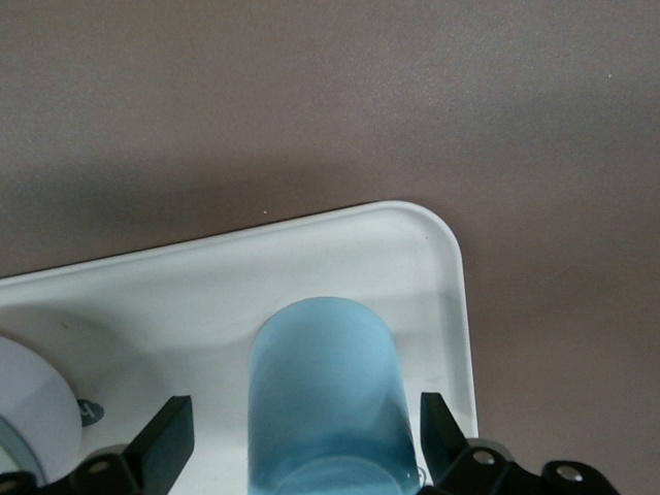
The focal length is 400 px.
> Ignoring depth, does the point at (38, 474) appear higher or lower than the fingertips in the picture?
lower
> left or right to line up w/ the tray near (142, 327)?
left
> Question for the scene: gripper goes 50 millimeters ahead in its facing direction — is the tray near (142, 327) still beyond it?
nope
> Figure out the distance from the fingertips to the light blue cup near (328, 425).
approx. 3.9 centimeters
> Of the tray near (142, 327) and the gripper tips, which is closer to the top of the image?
the tray near (142, 327)
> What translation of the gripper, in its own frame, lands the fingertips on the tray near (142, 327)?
left 8.1 centimeters, up 2.3 centimeters, forward 2.9 centimeters
